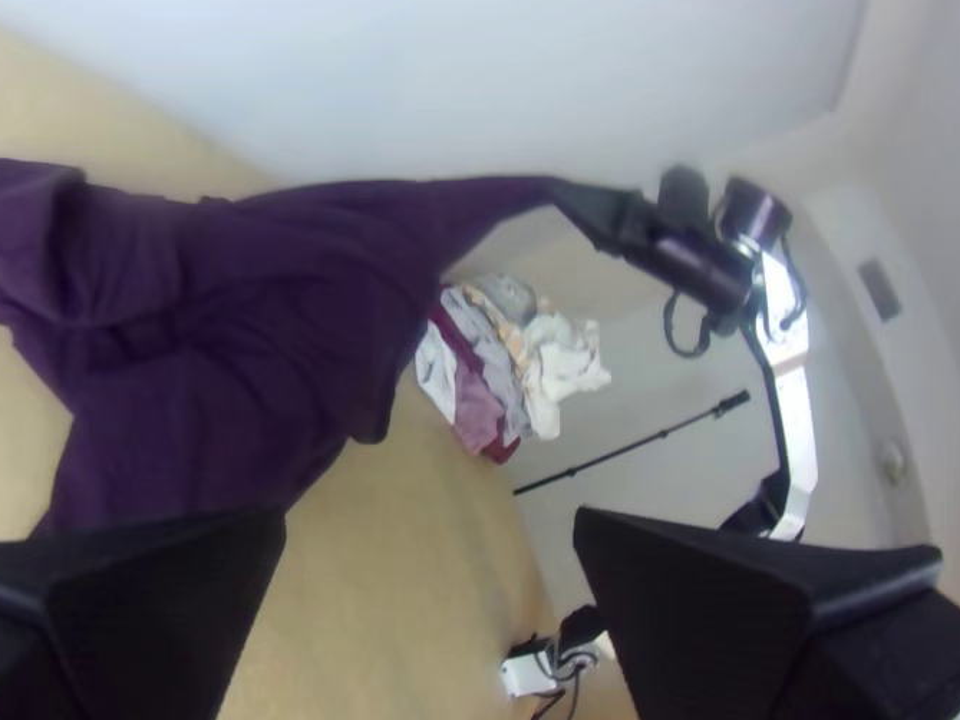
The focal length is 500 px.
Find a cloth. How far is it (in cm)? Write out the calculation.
Pixel: (469, 320)
Endpoints: (456, 287), (523, 436)
Size in the image = √((523 − 456)² + (436 − 287)²) = 163 px
Actual size ≈ 25.9 cm
Depth = focal length × actual size / size in the image = 500 × 25.9 / 163 = 79.4 cm
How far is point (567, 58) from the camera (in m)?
0.628
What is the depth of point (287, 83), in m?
0.536
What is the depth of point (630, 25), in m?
0.576
